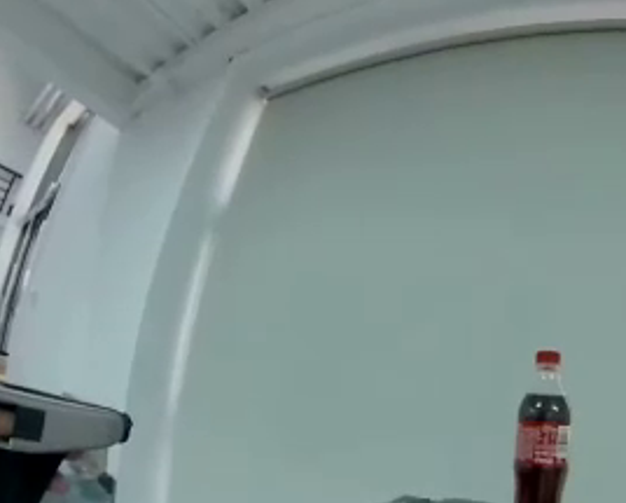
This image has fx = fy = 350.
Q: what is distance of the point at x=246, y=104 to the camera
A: 67.1 inches
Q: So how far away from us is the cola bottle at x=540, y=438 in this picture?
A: 10.1 inches
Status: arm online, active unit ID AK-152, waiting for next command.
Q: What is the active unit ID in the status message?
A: AK-152
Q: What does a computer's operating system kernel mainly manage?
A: Hardware and system resources
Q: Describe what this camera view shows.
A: The view is tilted and mostly filled by a large, plain grey-green panel with a white frame and white walls beside it. A bottle with a red cap and dark liquid stands at the lower right. A grey and black object juts in from the lower left, and part of a white ceiling shows at the top.
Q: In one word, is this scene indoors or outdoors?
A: Indoors
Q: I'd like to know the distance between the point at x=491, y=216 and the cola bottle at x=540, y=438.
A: 27.1 inches
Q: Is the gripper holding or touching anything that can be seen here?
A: No, nothing can be seen in the gripper's grasp.
